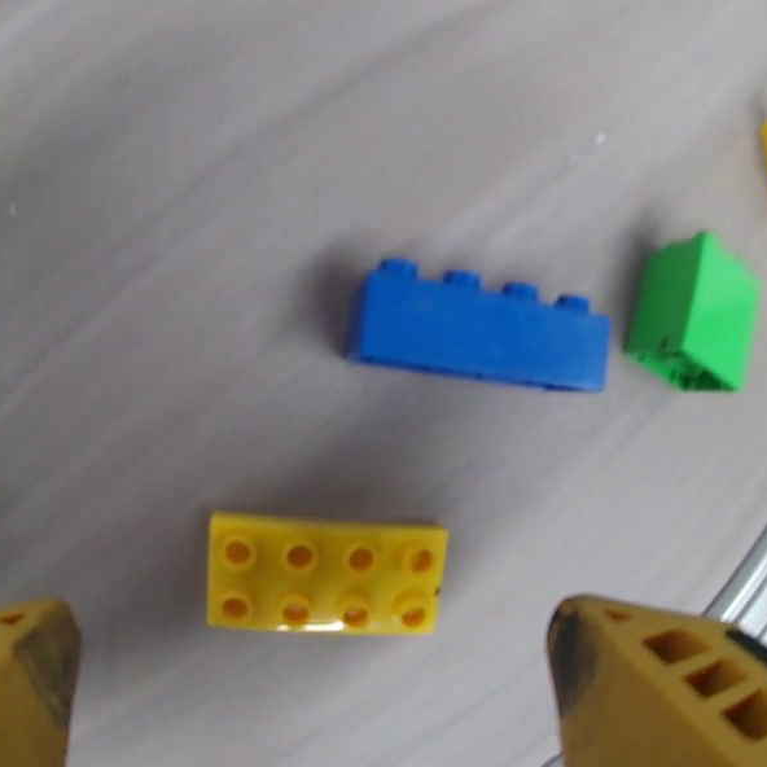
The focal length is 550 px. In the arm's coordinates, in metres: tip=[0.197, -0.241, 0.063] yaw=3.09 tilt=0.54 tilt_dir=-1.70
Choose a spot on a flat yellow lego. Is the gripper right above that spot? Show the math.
Flat yellow lego: at (327, 590)
Where the gripper would land: (303, 573)
Gap right in the picture ~ 0.006 m
Gap up in the picture ~ -0.006 m
Picture right, in the arm's axes = (cos(yaw), sin(yaw)) = (cos(3.09), sin(3.09)) = (-0.999, 0.052)
Picture up, in the arm's axes = (-sin(yaw), cos(yaw)) = (-0.052, -0.999)
Move = gap right * picture right + gap up * picture up = 0.006 * (-0.999, 0.052) + (-0.006) * (-0.052, -0.999) = (-0.006, 0.006) m
Target = tip + move = (0.197, -0.241) + (-0.006, 0.006) = (0.191, -0.235) m
Distance to move = sqrt((-0.006)**2 + 0.006**2) = 0.008 m
Lined up (within 0.02 m)? 0.008 < 0.02, so yes
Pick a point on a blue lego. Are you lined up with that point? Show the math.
Blue lego: at (480, 343)
Where the gripper would land: (303, 573)
Gap right in the picture ~ 0.039 m
Gap up in the picture ~ 0.057 m
Picture right, in the arm's axes = (cos(yaw), sin(yaw)) = (cos(3.09), sin(3.09)) = (-0.999, 0.052)
Picture up, in the arm's axes = (-sin(yaw), cos(yaw)) = (-0.052, -0.999)
Move = gap right * picture right + gap up * picture up = 0.039 * (-0.999, 0.052) + 0.057 * (-0.052, -0.999) = (-0.042, -0.055) m
Target = tip + move = (0.197, -0.241) + (-0.042, -0.055) = (0.155, -0.296) m
Distance to move = sqrt((-0.042)**2 + (-0.055)**2) = 0.069 m
Lined up (within 0.02 m)? 0.069 >= 0.02, so no
